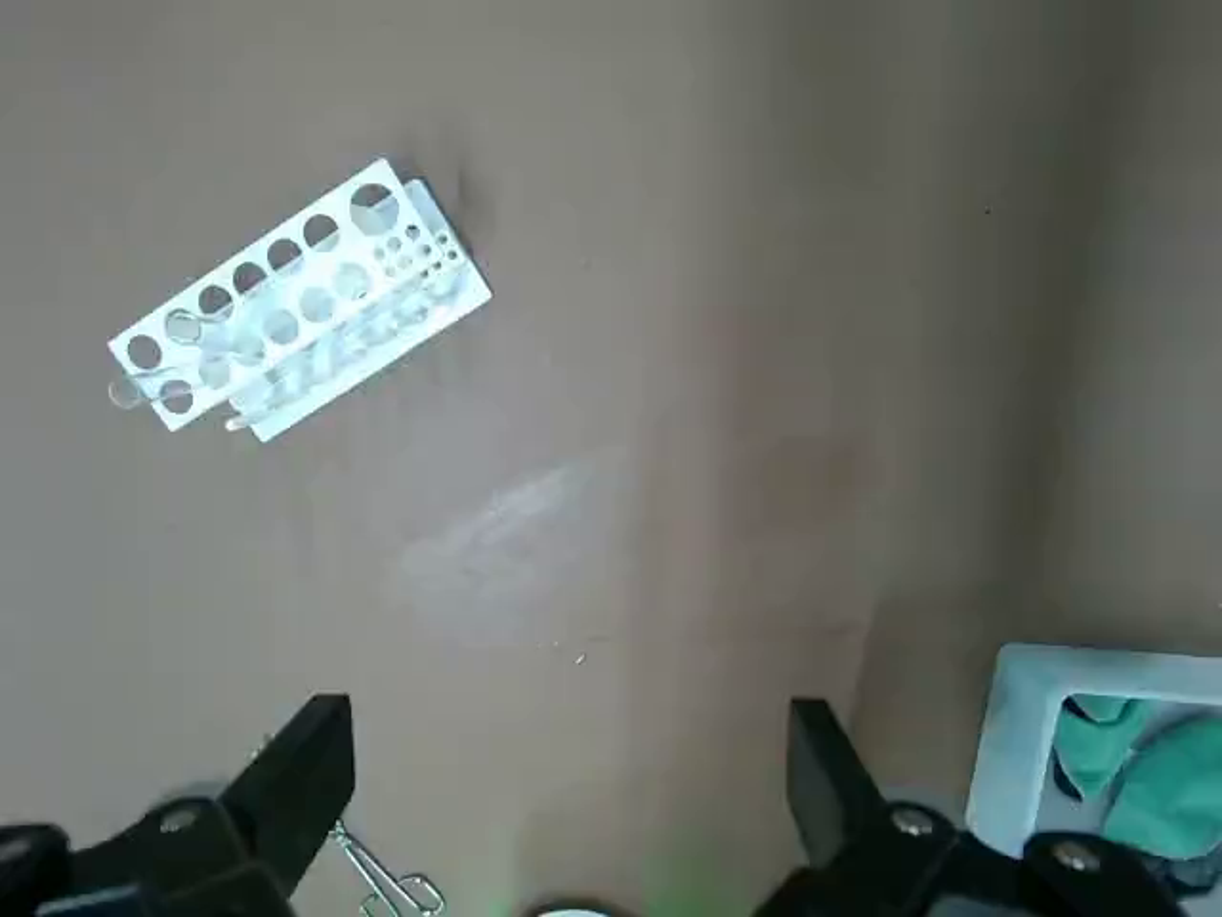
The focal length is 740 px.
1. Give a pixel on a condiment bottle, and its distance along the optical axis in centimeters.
can't see any condiment bottle
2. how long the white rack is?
approximately 24.0 centimetres
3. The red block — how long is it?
no red block in this image
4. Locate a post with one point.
not in view
